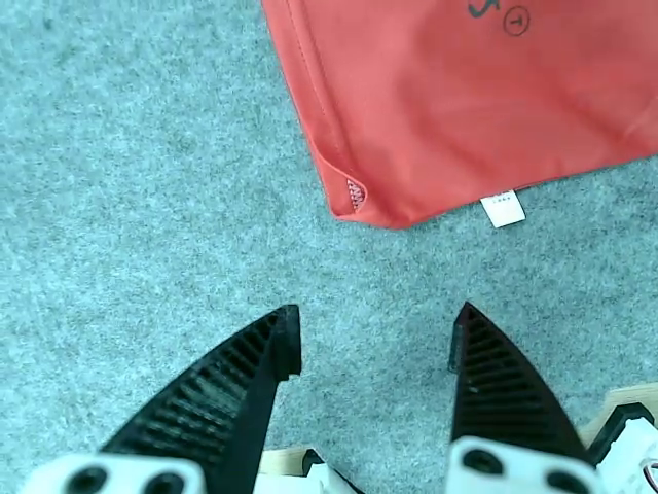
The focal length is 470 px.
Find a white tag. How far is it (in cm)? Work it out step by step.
Position in the image: (504, 209)
Edge pixels: (487, 215), (521, 203)
Size in pixels = sqrt((521 - 487)^2 + (215 - 203)^2) = 36 px
Actual size ≈ 1.6 cm
Distance from the camera = focal length * actual size / size in pixels = 470 * 1.6 / 36 = 20.9 cm
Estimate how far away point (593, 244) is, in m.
0.23
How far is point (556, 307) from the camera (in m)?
0.23
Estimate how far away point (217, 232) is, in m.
0.22
